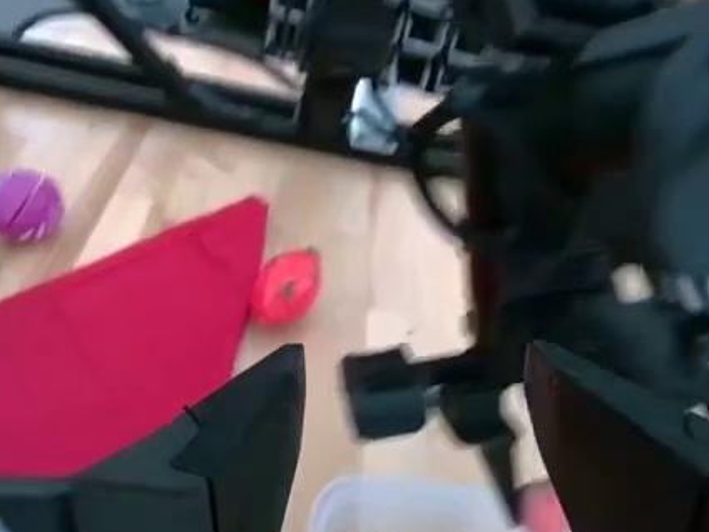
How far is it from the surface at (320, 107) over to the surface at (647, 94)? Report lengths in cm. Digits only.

44.7

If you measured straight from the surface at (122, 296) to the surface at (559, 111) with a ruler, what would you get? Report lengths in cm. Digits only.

34.0

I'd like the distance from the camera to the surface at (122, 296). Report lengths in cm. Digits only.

40.7

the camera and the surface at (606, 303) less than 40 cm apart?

yes

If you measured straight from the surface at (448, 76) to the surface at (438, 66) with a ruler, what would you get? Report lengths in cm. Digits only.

5.4

